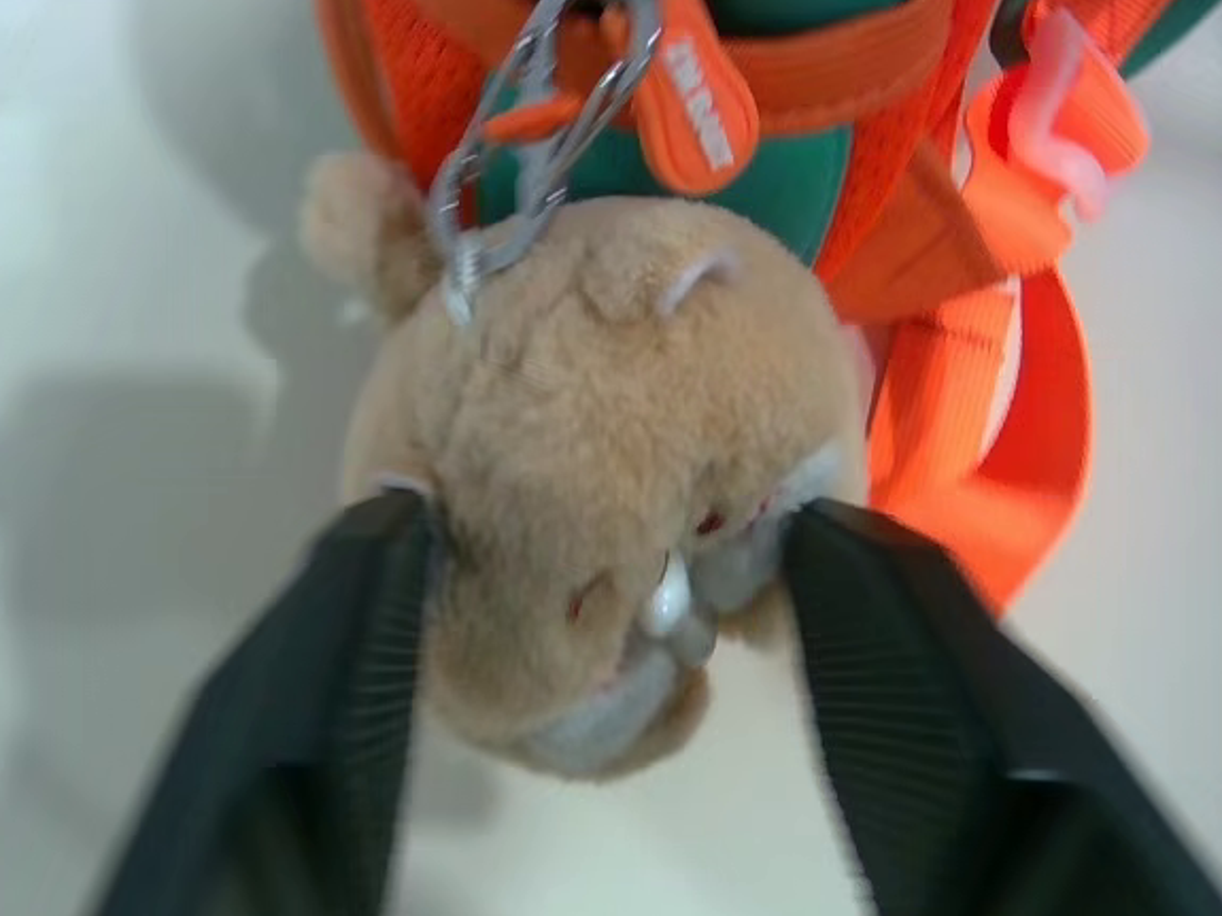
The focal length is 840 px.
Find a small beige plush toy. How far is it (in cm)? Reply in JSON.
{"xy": [604, 506], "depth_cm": 9.0}
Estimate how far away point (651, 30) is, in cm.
8.7
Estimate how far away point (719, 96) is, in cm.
9.2
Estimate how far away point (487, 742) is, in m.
0.106
